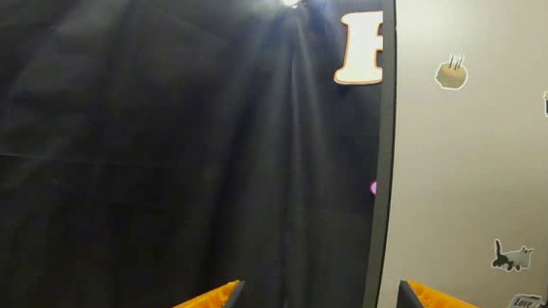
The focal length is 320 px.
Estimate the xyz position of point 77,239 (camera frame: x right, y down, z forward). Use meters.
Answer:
(-0.359, 0.171, 0.456)

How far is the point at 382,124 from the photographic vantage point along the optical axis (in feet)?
1.028

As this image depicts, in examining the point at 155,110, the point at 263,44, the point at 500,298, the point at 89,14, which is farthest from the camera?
the point at 263,44

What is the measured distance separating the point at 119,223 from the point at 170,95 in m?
0.316

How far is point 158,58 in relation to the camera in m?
0.597

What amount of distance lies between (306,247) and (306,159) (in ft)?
1.128

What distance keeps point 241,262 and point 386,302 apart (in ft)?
2.043

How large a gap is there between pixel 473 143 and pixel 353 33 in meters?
0.828

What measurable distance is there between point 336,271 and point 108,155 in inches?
32.17

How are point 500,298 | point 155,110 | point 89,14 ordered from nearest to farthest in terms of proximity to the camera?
point 500,298 < point 89,14 < point 155,110

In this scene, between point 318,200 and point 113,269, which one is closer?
point 113,269

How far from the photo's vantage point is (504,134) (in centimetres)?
25.5

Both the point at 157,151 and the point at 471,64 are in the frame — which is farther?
the point at 157,151

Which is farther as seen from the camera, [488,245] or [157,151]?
[157,151]

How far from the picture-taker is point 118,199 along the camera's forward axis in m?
0.536

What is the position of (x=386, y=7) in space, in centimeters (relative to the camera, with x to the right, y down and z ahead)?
(13.2, -20.7, 32.4)

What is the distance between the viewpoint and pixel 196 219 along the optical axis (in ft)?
2.337

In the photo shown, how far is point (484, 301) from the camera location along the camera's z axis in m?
0.247

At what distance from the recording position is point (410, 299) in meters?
0.116

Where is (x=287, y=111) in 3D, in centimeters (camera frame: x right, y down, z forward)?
(4.5, -16.7, 107.2)

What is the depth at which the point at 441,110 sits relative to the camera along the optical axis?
11.32 inches

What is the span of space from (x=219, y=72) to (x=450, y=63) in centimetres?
60.6

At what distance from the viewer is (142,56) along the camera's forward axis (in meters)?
0.561
